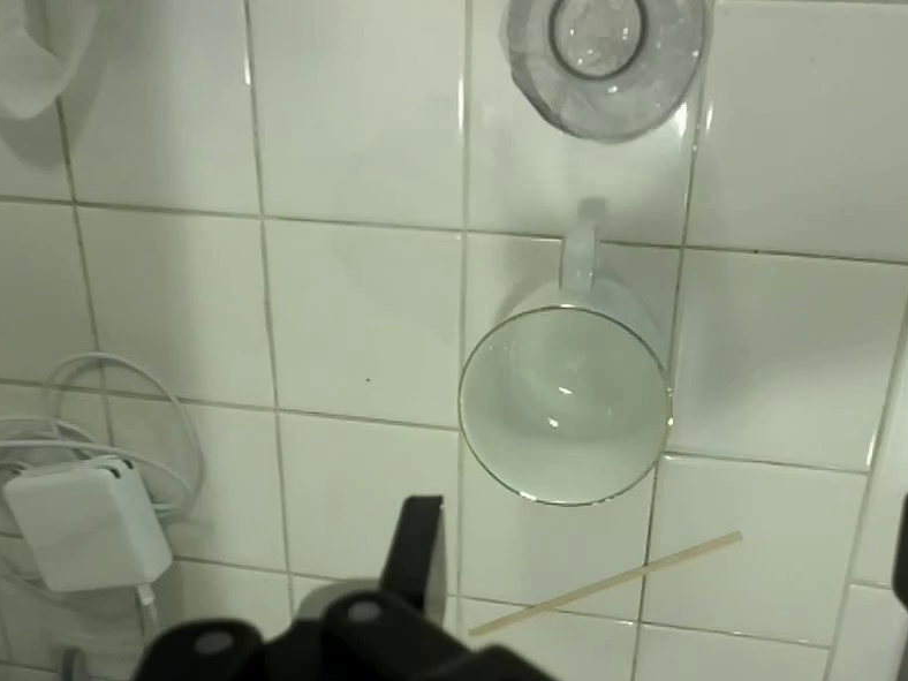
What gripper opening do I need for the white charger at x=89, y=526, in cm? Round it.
About 8 centimeters, judging by the image.
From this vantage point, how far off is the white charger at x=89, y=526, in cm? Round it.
51 centimeters from the camera.
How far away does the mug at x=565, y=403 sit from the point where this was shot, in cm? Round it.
About 38 centimeters from the camera.
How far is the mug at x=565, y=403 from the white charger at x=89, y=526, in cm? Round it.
The distance is about 31 centimeters.
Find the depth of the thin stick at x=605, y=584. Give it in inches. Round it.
Depth: 19 inches.
